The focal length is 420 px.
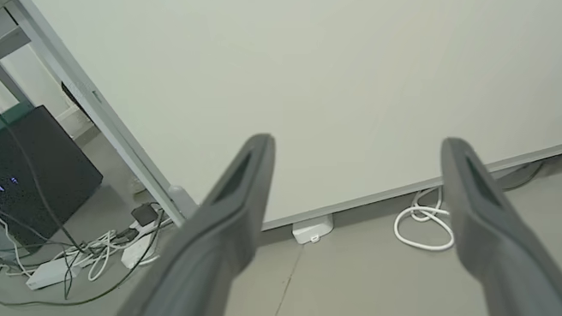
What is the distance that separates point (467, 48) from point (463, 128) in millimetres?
154

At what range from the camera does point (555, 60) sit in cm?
60.9

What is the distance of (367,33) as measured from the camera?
0.68 metres

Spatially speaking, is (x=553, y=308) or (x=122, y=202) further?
(x=122, y=202)

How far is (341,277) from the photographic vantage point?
85.2 centimetres

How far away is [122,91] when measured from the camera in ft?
2.99

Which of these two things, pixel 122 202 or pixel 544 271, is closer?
pixel 544 271

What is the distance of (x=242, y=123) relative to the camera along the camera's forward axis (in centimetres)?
86.9

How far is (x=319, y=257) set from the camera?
0.94 m

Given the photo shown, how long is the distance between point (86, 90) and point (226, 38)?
34.8cm

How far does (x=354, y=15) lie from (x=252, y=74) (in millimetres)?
227

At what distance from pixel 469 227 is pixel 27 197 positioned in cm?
222.2

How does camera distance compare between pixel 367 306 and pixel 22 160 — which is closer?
pixel 367 306

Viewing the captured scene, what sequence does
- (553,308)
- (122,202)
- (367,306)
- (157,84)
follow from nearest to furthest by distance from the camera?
(553,308), (367,306), (157,84), (122,202)

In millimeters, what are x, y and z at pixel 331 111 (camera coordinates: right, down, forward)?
(93, -88, 793)

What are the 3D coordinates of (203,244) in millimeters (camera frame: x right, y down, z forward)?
(-14, 16, 81)

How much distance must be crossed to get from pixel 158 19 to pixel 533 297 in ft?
2.69

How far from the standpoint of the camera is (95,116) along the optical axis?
98.1 centimetres

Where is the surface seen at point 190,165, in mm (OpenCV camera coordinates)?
(-195, 16, 979)

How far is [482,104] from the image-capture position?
27.23 inches

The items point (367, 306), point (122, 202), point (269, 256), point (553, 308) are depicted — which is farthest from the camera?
point (122, 202)

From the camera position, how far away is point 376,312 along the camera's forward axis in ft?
2.41

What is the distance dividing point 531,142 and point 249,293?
66.8cm
